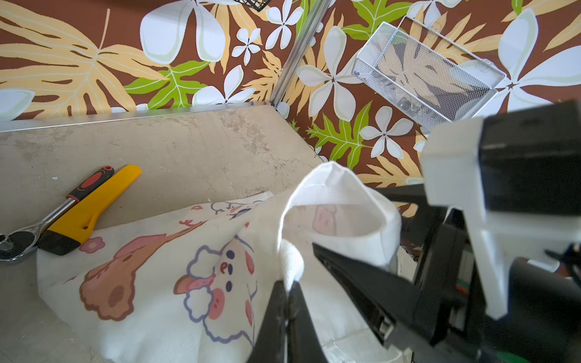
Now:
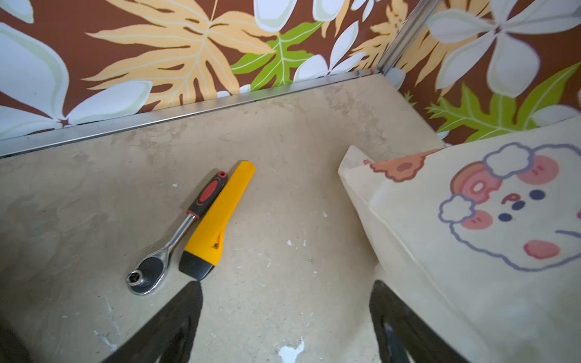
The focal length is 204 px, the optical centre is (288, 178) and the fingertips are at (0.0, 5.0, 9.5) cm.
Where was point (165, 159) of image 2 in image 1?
[44, 157]
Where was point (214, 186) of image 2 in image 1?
[98, 176]
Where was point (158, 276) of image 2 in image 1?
[27, 246]
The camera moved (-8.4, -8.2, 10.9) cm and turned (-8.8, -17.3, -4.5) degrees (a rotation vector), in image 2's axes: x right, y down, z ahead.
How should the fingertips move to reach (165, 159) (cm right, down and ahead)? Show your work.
Same point in image 1: (44, 157)
Lens distortion: small
Without the rotation = (44, 157) rotated by (8.8, 17.3, 4.5) degrees = (155, 120)
Disparity in y = 120 - 159 = -39 px
Pixels from centre = 120 - 178 = -58 px
Depth = (focal length × move down - pixels from centre × move ahead) / disparity = (204 × (-8.2) - (-58) × 10.9) / (-39) = (-1672.8 - (-632.2)) / (-39) = -1040.6 / (-39) = 26.7 cm
Right of the camera ≈ -16.2 cm
Down from the camera ≈ -2.3 cm
Offset = (right, down, depth) - fingertips = (-16.2, -2.3, 26.7) - (0.0, 5.0, 9.5) = (-16.2, -7.3, 17.2) cm
Is that point where the fingertips would close? no
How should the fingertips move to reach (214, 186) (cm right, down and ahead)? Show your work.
Same point in image 1: (98, 176)
Lens distortion: small
Without the rotation = (98, 176) rotated by (8.8, 17.3, 4.5) degrees = (190, 137)
Disparity in y = 137 - 186 = -49 px
Pixels from centre = 137 - 178 = -41 px
Depth = (focal length × move down - pixels from centre × move ahead) / disparity = (204 × (-8.2) - (-41) × 10.9) / (-49) = (-1672.8 - (-446.9)) / (-49) = -1225.9 / (-49) = 25.0 cm
Right of the camera = (x - centre x) × depth / focal length = (214 - 288) × 25.0 / 204 = -9.1 cm
Down from the camera = (y - centre y) × depth / focal length = (186 - 178) × 25.0 / 204 = 1.0 cm
Offset = (right, down, depth) - fingertips = (-9.1, 1.0, 25.0) - (0.0, 5.0, 9.5) = (-9.1, -4.0, 15.5) cm
Is that point where the fingertips would close? no
